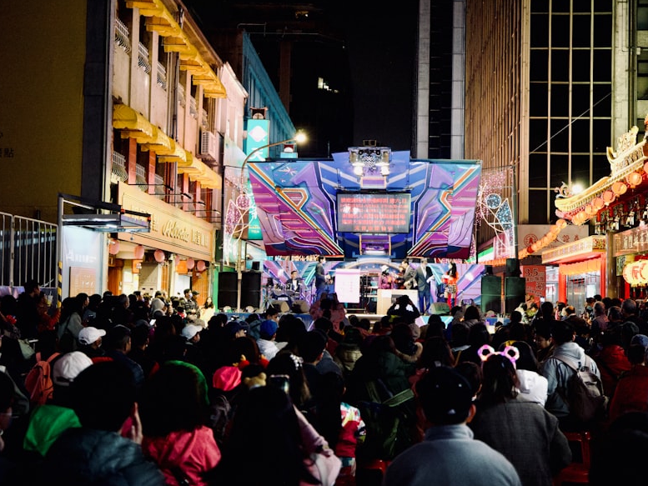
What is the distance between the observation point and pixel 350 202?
29.5m

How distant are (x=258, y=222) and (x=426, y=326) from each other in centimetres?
2251

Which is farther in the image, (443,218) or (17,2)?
(443,218)

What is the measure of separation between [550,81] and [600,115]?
3747mm

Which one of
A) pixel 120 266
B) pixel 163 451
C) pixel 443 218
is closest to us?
pixel 163 451

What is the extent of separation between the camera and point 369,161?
2728cm

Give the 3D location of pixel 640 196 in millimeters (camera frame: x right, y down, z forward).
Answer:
(10484, -1551, 25020)

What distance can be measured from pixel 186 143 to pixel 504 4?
31.0 m

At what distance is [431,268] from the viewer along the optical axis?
102ft

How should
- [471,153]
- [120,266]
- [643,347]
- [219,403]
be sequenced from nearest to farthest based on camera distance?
1. [219,403]
2. [643,347]
3. [120,266]
4. [471,153]

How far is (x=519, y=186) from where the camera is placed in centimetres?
4526

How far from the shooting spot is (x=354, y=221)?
2957 centimetres

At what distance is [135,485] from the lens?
281 cm

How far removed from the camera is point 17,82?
20.0 metres

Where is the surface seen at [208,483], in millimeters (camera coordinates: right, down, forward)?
(-491, 1019, 3252)

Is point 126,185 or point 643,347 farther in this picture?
point 126,185

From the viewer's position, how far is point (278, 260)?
3157cm

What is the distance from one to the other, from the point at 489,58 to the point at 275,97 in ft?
60.8

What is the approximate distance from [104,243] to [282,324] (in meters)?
12.9

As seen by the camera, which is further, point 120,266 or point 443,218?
point 443,218

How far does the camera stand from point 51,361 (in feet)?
20.8

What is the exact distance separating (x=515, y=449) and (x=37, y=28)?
19.3 m

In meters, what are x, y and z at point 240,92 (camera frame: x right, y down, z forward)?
(-4.26, -7.68, 39.45)
